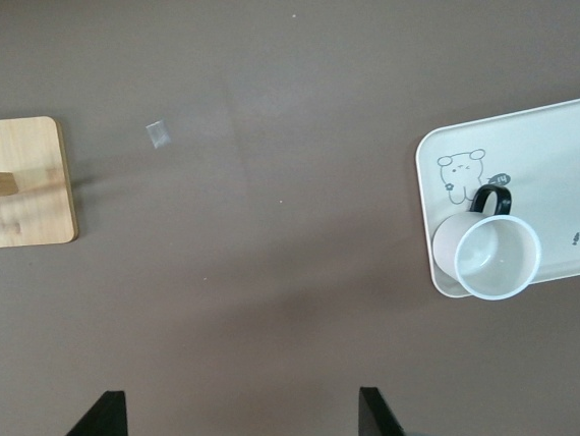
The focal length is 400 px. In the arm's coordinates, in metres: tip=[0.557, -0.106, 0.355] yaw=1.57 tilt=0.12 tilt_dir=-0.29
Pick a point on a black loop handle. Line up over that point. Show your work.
Black loop handle: at (503, 208)
Going straight down, the gripper lands at: (271, 240)
Error right in the image ≈ 0.257 m
Error up in the image ≈ 0.046 m
Image right, in the arm's axes = (cos(yaw), sin(yaw)) = (cos(1.57), sin(1.57)) = (0.001, 1.000)
Image up, in the arm's axes = (-sin(yaw), cos(yaw)) = (-1.000, 0.001)
Move = error right × image right + error up × image up = 0.257 × (0.001, 1.000) + 0.046 × (-1.000, 0.001) = (-0.046, 0.257) m
Target = tip + move = (0.557, -0.106) + (-0.046, 0.257) = (0.511, 0.151) m
Distance to move = √((-0.046)² + 0.257²) = 0.261 m
Lined up before moving (within 0.02 m)? 0.261 ≥ 0.02, so no
